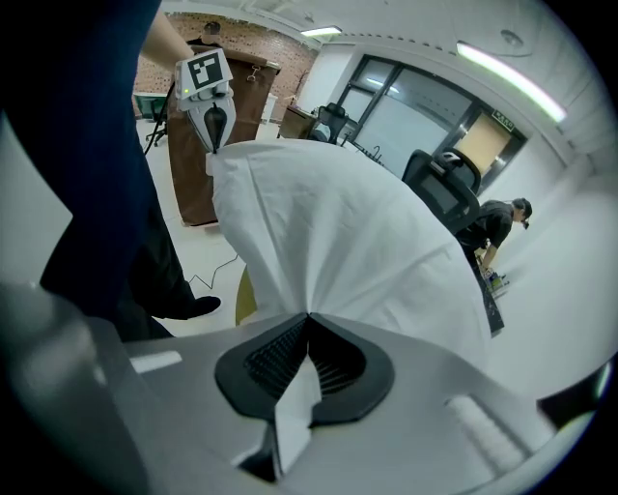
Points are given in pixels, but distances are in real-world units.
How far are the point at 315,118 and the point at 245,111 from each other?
205.9 centimetres

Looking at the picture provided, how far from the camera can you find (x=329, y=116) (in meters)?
1.954

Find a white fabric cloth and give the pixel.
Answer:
(338, 232)

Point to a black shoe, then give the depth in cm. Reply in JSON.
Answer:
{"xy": [188, 307], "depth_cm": 56.9}

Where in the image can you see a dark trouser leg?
(87,145)

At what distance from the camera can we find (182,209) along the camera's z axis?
0.636 m

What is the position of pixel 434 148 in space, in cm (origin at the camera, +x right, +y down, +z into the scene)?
(204.2, -153.2, 171.4)

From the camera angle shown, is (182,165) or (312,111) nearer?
(182,165)

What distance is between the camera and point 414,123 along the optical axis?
1.793 m

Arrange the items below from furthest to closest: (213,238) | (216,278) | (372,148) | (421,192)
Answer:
(372,148) > (213,238) > (216,278) > (421,192)

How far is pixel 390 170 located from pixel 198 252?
311.4 centimetres

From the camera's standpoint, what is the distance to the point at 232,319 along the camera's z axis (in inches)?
27.92

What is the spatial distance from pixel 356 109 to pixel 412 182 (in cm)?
319.0

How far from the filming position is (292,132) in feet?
7.648

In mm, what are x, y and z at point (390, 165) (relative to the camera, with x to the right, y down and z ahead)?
(1527, -1434, 2381)

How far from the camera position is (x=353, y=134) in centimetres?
274.5

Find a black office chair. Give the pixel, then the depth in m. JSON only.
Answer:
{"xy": [439, 192], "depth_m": 0.532}

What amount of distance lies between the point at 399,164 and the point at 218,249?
9.909ft

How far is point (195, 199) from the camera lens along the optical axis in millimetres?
647

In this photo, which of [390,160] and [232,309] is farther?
[390,160]

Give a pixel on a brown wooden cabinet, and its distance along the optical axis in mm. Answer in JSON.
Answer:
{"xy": [186, 184], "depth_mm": 558}

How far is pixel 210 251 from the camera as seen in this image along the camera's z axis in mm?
886
